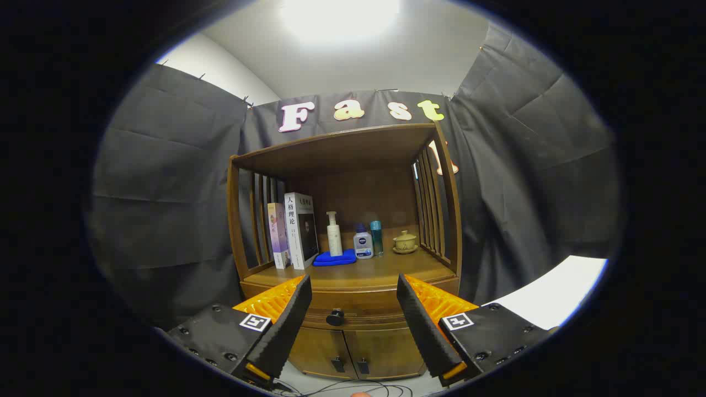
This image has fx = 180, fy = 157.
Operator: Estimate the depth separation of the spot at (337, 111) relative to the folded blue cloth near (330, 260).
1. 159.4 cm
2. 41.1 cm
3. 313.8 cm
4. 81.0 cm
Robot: 4.
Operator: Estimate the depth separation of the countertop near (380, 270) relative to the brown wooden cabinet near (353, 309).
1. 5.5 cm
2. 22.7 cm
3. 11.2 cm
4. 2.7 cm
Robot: 3.
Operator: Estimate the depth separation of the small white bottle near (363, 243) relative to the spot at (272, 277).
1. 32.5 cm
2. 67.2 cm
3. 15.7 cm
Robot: 3.
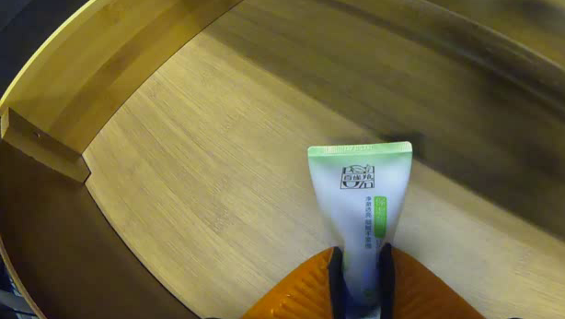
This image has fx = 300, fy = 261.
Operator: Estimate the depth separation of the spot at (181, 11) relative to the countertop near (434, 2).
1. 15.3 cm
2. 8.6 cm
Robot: 1.
